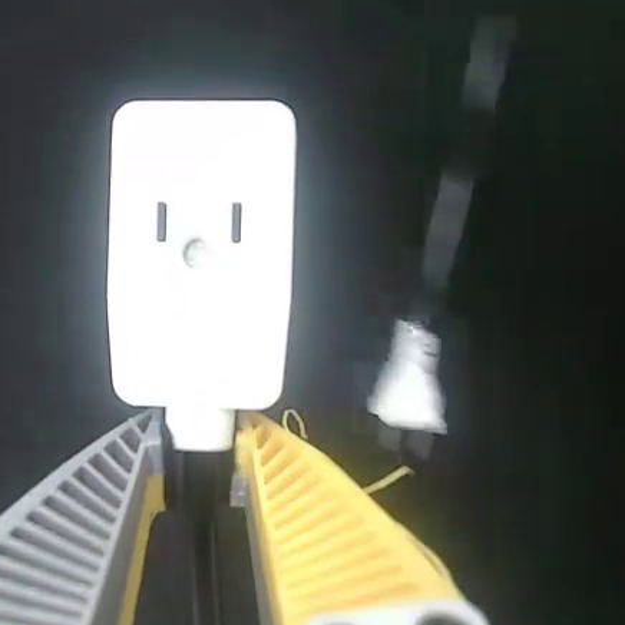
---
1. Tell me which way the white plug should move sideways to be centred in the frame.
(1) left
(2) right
(2) right
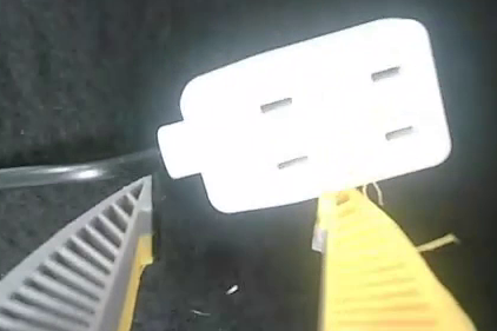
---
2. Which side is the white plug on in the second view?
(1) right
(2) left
(1) right
